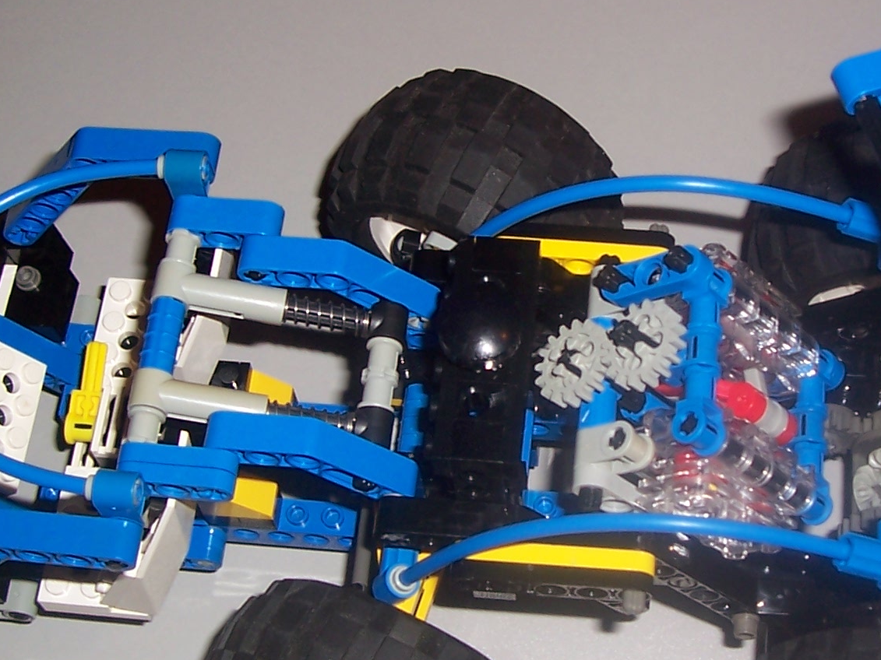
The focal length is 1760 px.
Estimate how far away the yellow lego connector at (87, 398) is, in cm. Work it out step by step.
Endpoints: (98, 341), (73, 444)
True size ≈ 2.4 cm
Apparent size = √((98 - 73)² + (444 - 341)²) = 106 px
Distance = focal length × true size / apparent size = 1760 × 2.4 / 106 = 39.8 cm
